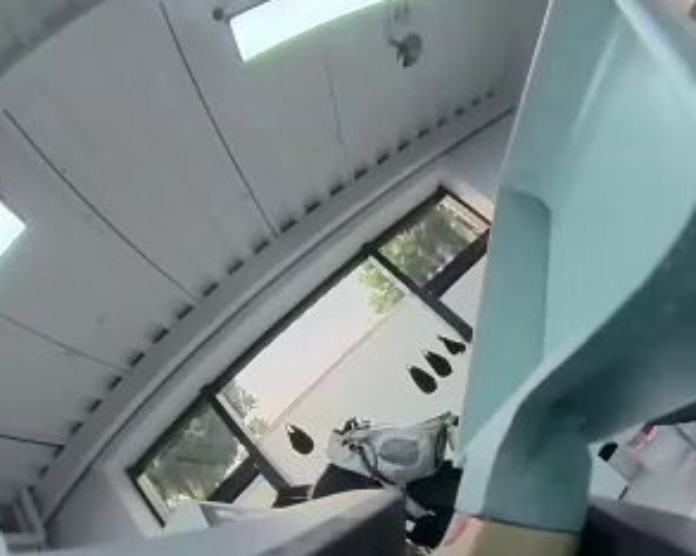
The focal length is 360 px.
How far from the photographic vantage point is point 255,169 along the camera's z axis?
2.388 m

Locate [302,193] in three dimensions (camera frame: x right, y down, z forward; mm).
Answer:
(-349, -629, 2823)

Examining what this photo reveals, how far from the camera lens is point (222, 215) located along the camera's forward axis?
2450 mm

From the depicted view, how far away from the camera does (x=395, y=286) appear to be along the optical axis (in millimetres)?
3098

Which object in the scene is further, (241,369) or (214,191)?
(241,369)

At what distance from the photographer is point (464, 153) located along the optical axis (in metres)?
3.201

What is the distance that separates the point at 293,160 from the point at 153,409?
2074mm

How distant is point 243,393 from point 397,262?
5.517ft

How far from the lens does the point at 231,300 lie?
9.170ft

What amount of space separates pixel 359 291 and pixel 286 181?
1.089 meters

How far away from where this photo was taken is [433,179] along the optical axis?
326.8 cm

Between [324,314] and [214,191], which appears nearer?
[214,191]

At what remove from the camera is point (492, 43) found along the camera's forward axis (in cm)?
284.1

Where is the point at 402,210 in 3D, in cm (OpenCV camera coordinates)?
(47.4, -62.0, 328.3)

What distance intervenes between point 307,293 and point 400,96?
1757mm

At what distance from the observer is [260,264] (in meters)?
2.888

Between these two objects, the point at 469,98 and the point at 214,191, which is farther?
the point at 469,98

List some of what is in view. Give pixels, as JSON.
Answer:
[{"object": "pan", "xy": [652, 234]}]
